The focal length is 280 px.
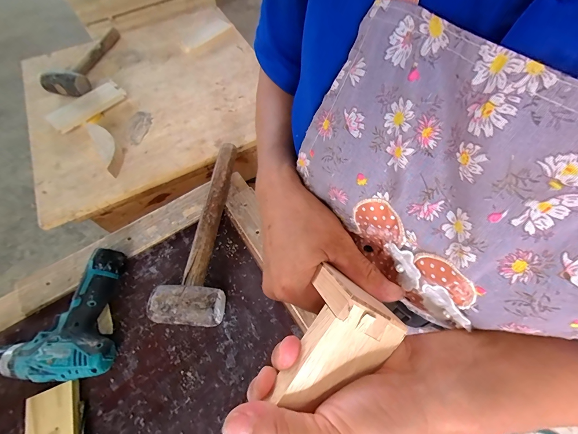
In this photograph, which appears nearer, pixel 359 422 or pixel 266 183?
pixel 359 422

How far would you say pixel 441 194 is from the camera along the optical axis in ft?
0.521

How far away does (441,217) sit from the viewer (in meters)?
0.161

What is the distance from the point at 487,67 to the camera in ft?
0.407

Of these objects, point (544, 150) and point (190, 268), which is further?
point (190, 268)

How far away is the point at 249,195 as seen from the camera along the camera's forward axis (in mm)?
532

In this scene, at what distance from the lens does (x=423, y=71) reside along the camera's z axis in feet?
0.488

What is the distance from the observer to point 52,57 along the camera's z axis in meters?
0.808

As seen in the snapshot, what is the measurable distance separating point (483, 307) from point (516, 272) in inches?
1.21

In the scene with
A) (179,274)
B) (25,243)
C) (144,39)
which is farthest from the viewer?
(25,243)

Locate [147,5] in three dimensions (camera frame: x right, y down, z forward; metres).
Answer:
(-0.580, -0.863, 1.127)

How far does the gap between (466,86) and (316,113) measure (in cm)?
8.9

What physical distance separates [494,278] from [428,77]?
0.113 meters

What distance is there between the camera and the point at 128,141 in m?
0.661

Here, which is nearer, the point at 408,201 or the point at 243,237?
the point at 408,201

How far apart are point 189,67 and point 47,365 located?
75.0cm

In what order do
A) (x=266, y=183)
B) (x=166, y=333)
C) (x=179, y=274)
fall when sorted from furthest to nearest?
(x=179, y=274) > (x=166, y=333) > (x=266, y=183)

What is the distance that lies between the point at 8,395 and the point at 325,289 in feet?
1.730

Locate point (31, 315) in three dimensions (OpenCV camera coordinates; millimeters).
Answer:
(-420, 161, 450)

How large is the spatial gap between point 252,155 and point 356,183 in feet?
1.766

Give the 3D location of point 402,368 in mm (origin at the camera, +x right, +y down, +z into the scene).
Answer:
(64, 85, 156)

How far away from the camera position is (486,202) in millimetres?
133

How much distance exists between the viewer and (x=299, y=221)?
203mm
